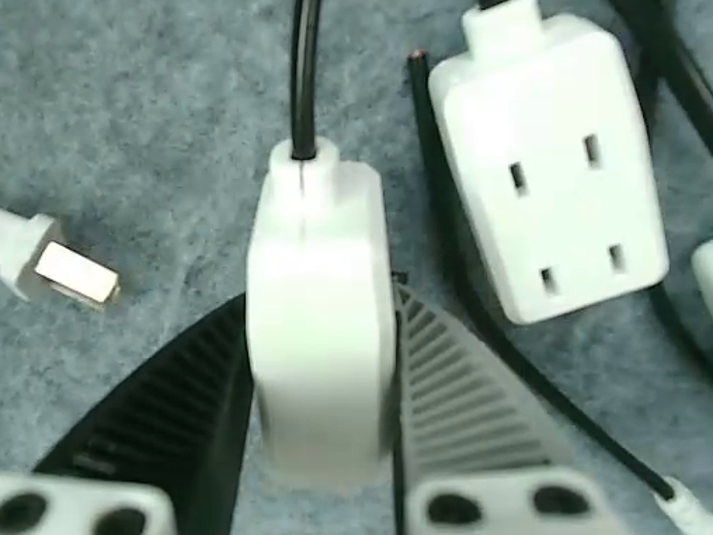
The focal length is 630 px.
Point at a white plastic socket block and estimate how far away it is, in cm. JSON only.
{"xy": [538, 113], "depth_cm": 9.9}
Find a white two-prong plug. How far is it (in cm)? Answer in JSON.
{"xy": [23, 250], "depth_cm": 11.7}
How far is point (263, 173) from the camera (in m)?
0.128
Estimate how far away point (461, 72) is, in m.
0.102
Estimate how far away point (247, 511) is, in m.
0.171
